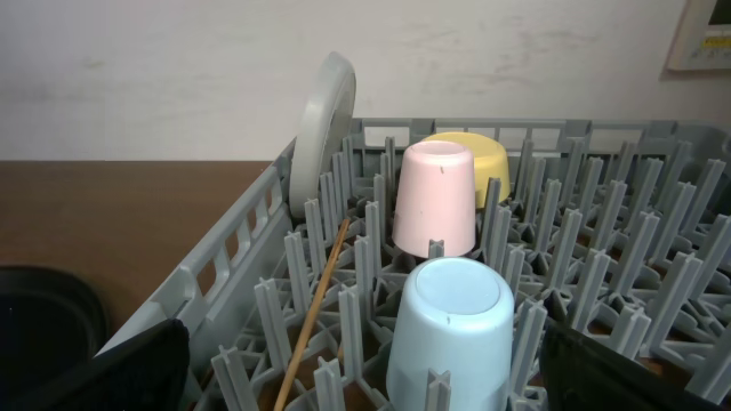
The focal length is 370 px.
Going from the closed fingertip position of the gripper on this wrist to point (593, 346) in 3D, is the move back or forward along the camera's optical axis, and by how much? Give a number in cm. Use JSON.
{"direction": "back", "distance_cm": 1.8}

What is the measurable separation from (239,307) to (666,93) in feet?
2.056

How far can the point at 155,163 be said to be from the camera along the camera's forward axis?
0.671m

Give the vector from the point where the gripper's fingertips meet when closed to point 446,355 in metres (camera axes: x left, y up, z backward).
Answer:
(-0.041, -0.039, -0.087)

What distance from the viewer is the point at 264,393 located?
0.257 meters

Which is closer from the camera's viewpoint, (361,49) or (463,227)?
(463,227)

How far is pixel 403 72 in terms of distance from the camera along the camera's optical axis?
1.819 ft

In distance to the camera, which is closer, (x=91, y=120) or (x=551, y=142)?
(x=551, y=142)

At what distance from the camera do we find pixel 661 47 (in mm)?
494

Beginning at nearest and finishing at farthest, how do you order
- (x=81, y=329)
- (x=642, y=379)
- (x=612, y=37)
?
1. (x=642, y=379)
2. (x=81, y=329)
3. (x=612, y=37)

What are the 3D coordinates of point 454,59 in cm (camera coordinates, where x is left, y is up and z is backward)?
(-13.3, 21.1, -53.7)

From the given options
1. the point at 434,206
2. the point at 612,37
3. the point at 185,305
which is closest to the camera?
the point at 185,305

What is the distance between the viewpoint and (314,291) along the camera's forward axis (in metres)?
0.335

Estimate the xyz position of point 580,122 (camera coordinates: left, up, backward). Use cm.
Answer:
(-27.5, 10.3, -46.3)

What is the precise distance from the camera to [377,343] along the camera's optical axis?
28.8 cm

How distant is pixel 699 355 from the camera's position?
0.856 ft

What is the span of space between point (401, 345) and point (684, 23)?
568mm

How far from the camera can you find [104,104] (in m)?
0.638

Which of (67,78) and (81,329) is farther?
(67,78)

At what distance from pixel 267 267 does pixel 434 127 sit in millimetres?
280

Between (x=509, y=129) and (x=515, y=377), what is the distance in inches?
13.69

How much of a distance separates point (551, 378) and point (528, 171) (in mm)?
407

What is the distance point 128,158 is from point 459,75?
1.987 ft

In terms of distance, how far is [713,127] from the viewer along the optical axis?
1.425 ft

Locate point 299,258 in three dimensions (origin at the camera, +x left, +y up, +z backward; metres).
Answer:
(0.048, -0.041, -0.283)

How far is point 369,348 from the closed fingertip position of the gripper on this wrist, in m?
0.204

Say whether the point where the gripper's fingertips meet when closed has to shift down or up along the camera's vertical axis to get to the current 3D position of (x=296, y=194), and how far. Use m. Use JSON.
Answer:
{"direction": "up", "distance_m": 0.045}
